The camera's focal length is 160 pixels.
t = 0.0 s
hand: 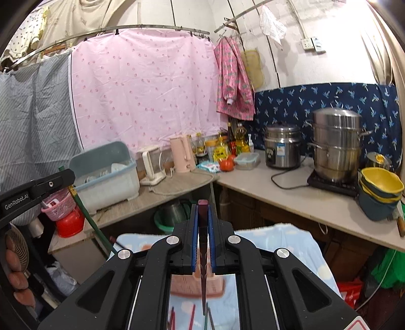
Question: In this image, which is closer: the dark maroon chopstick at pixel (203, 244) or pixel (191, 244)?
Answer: pixel (191, 244)

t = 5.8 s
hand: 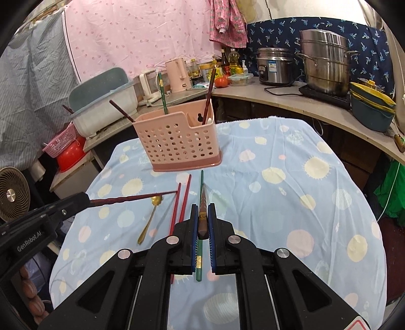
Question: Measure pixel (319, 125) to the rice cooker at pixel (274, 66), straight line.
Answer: 19.8 inches

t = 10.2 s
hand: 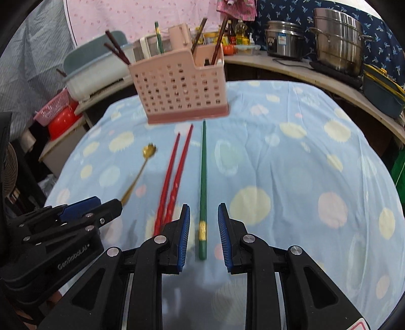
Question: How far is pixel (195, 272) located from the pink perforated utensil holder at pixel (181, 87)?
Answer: 11.3 inches

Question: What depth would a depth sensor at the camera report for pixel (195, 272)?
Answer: 5.0 inches

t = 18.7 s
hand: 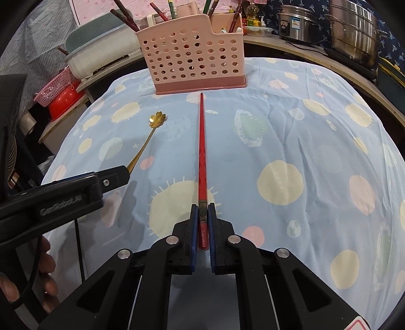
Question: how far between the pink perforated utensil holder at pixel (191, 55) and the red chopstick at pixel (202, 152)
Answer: 7.2 inches

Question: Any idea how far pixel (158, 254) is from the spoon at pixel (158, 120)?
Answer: 7.7 inches

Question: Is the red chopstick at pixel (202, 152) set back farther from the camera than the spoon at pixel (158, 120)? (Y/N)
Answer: N

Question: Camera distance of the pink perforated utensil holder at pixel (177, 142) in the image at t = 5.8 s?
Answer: 13.6 inches

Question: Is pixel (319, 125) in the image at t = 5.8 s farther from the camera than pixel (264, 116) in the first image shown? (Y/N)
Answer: N

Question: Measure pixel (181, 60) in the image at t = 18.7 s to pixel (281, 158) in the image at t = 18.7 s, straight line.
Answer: 9.0 inches

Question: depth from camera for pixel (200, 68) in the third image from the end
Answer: 41.4 inches

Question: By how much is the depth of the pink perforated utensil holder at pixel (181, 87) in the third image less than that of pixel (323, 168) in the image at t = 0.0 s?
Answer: 12.4 inches

